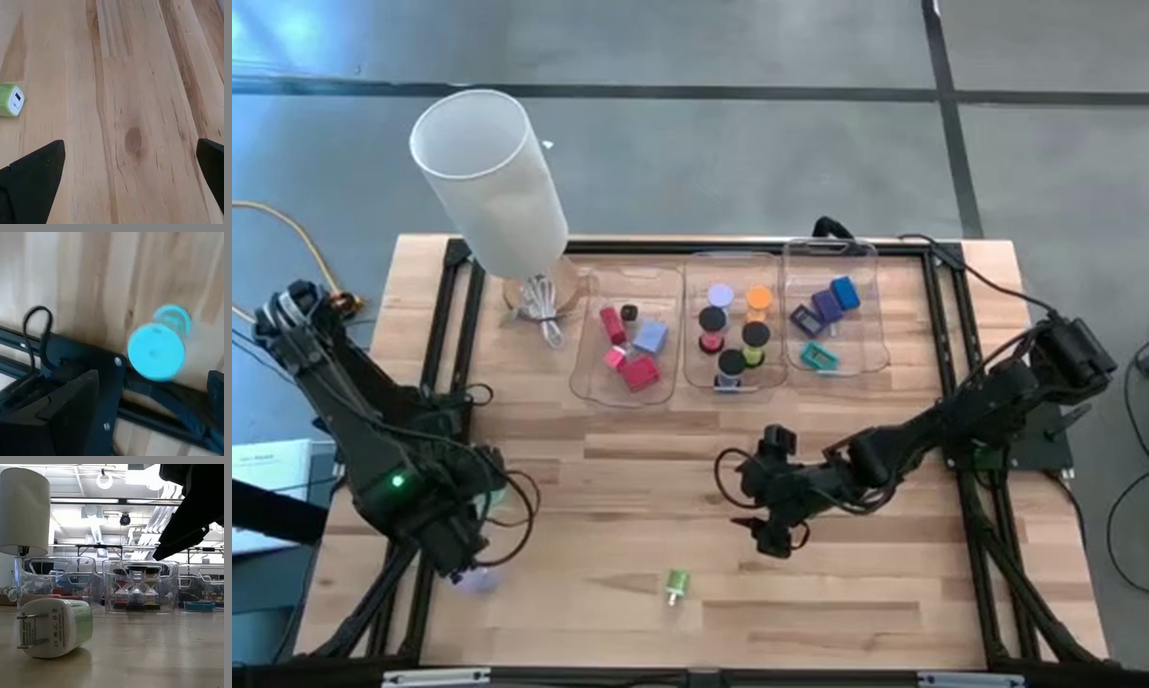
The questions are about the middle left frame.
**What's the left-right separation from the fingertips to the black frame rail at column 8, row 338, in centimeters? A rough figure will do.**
left by 20

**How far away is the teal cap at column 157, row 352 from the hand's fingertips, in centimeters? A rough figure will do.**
4

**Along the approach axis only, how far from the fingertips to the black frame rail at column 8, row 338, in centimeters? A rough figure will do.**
19

